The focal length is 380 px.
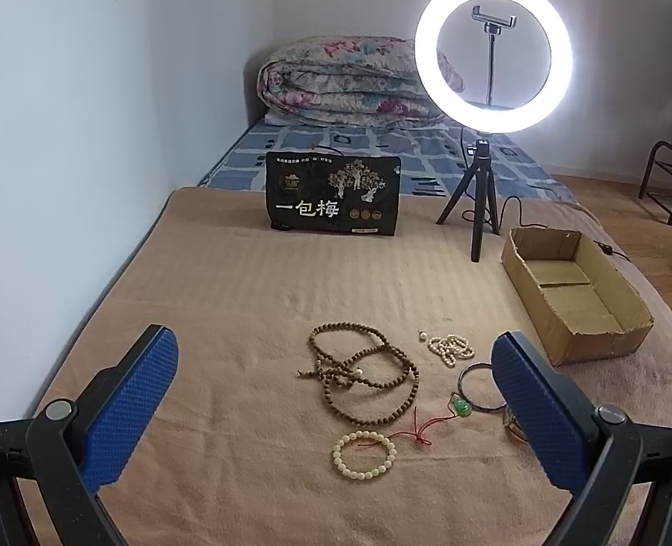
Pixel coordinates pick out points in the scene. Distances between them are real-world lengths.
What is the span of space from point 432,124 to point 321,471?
127.8 cm

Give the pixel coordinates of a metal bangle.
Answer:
(477, 386)

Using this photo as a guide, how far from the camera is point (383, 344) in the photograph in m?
0.469

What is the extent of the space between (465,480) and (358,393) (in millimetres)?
157

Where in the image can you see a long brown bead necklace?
(360, 370)

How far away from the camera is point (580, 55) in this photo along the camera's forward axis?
1442mm

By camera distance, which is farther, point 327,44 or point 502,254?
point 327,44

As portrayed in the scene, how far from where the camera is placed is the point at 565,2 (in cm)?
128.2

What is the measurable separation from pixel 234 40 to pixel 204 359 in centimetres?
103.2

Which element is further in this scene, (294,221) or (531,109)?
(294,221)

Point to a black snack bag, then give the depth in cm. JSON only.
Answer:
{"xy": [334, 195], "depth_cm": 65.3}

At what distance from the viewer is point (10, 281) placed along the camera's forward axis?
0.321 meters

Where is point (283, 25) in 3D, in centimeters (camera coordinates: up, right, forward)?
(113.7, -24.4, 147.5)

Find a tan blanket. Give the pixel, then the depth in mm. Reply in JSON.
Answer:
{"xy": [218, 303], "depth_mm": 522}

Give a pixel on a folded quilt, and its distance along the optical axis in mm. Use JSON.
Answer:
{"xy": [348, 81], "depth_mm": 1208}

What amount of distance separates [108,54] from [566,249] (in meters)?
0.850

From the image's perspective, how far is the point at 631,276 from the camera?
23.03 inches

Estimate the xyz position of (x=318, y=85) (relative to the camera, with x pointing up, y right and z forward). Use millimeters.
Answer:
(652, -62, 1208)

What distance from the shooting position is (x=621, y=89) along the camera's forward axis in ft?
4.938

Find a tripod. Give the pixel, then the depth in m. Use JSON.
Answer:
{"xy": [481, 188], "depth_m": 0.607}

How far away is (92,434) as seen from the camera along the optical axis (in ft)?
0.214

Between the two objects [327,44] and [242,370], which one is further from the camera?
[327,44]

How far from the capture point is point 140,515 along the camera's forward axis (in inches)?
10.77
